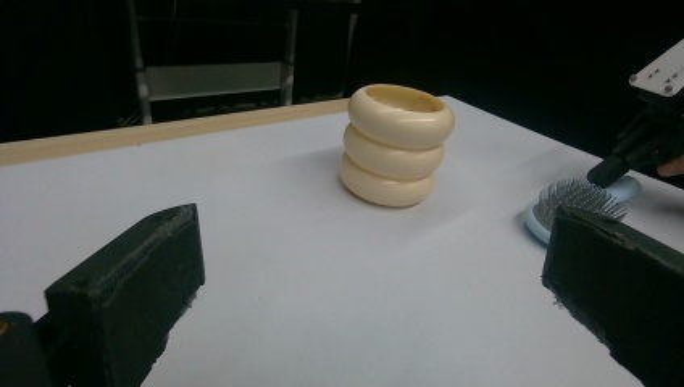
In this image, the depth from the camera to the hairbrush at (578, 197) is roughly 13.4 inches.
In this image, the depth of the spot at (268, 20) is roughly 68.6 inches.
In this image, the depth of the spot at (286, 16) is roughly 68.3 inches.
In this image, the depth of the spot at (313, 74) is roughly 95.0 inches.
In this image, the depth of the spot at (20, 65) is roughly 43.6 inches.
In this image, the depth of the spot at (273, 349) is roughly 8.3 inches.
